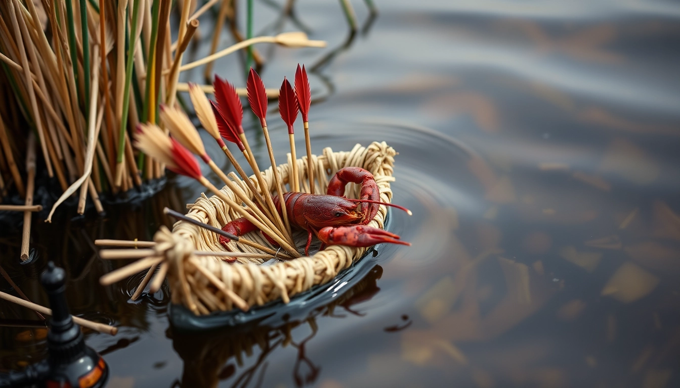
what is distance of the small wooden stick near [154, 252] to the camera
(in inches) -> Approx. 22.7 in
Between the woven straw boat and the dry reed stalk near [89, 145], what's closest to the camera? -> The woven straw boat
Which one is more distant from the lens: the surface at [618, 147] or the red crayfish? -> The surface at [618, 147]
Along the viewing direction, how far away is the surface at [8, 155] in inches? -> Approx. 30.7 in
